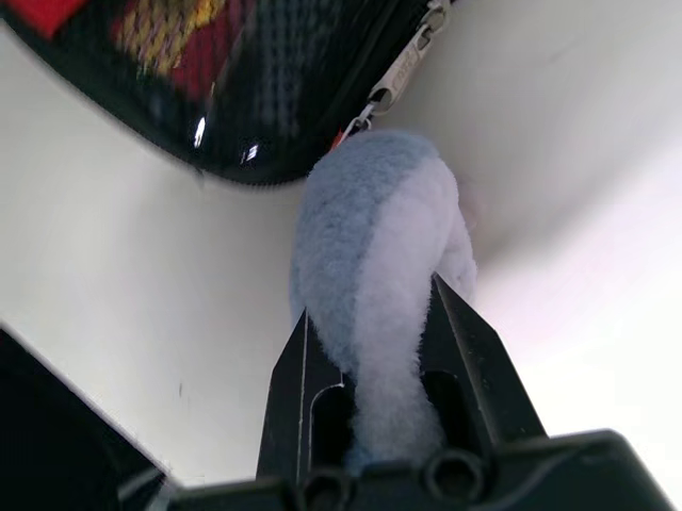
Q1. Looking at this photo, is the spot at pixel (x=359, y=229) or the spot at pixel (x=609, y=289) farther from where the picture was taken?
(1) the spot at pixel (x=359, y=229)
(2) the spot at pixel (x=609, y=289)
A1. 2

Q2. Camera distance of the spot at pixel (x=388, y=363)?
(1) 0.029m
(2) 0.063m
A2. 2

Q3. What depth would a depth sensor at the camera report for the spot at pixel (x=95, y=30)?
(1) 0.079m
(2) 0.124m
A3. 2

